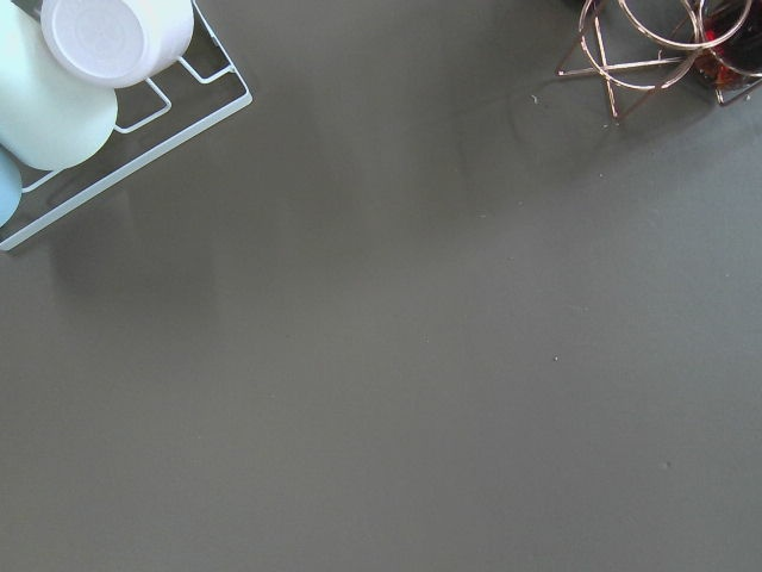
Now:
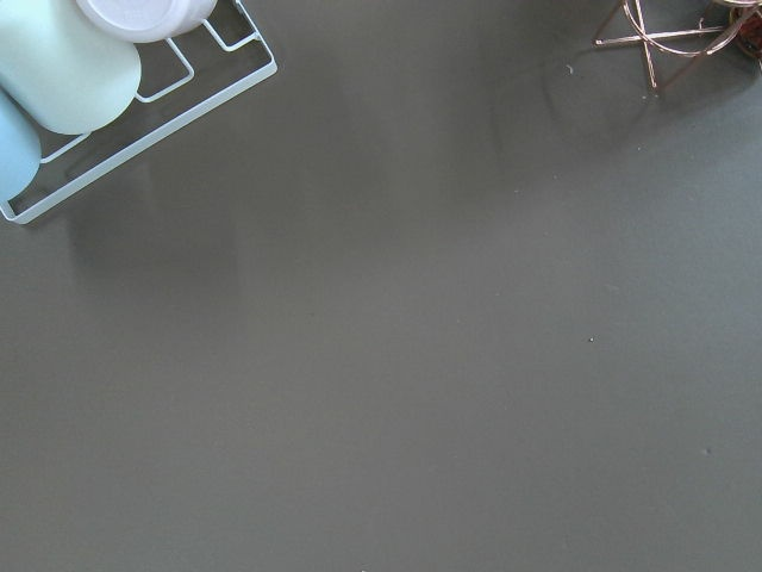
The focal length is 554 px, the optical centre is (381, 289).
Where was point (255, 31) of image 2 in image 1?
[230, 64]
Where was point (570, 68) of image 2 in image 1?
[535, 98]
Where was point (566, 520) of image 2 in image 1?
[530, 533]
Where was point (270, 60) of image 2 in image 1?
[245, 91]
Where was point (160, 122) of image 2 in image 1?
[138, 151]
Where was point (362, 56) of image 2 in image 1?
[334, 87]
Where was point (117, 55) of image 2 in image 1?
[93, 97]
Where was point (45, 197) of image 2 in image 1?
[27, 224]
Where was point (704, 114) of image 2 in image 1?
[663, 142]
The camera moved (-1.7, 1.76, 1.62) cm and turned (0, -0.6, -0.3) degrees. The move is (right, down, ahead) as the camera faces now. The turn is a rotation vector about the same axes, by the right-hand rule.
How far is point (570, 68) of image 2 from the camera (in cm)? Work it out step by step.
Same point in image 1: (535, 98)
Lens distortion: small
Without the rotation = (535, 98) rotated by (0, 0.6, 0.3) degrees = (542, 98)
Shift in y = 98 - 68 = 30 px
Pixels from centre = 98 - 289 = -191 px
Depth = (focal length · move down - pixels from centre · move ahead) / shift = (554 · 1.76 - (-191) · 1.62) / 30 = (975.04 - (-309.42)) / 30 = 1284.46 / 30 = 42.8 cm
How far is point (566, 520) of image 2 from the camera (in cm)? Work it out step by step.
Same point in image 1: (530, 533)
Lens distortion: small
Without the rotation = (530, 533) rotated by (0, 0.6, 0.3) degrees = (535, 534)
Shift in x = 535 - 566 = -31 px
Pixels from centre = 535 - 381 = 154 px
Depth = (focal length · move right - pixels from centre · move ahead) / shift = (554 · (-1.7) - 154 · 1.62) / (-31) = (-941.8 - 249.48) / (-31) = -1191.28 / (-31) = 38.4 cm
